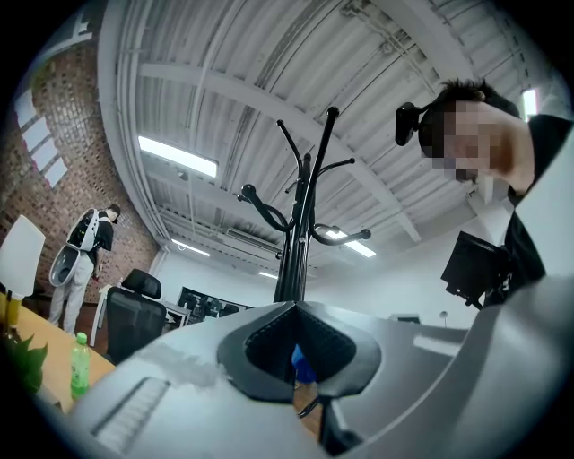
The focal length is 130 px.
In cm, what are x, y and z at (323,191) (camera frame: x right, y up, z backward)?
(47.2, 69.4, -208.1)

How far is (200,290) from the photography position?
395.4 cm

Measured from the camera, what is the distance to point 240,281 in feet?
15.510

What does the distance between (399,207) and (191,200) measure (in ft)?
11.743

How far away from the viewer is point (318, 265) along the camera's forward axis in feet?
15.213

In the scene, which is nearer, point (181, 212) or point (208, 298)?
point (181, 212)

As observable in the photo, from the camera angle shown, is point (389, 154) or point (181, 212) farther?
point (181, 212)

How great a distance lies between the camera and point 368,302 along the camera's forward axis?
2.774 metres

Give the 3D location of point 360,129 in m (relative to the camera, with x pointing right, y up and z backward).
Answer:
(0.773, 1.232, -1.248)

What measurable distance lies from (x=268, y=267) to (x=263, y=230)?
246.6cm

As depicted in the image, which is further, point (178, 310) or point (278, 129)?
point (178, 310)

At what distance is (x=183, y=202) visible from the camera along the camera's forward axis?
2604mm

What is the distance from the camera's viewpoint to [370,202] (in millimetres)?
2108

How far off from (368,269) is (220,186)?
379.7cm

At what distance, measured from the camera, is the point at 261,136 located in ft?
4.813

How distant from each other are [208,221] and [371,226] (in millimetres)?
3871

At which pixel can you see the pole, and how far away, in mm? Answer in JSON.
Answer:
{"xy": [294, 251], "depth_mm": 229}

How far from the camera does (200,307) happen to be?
12.527 feet
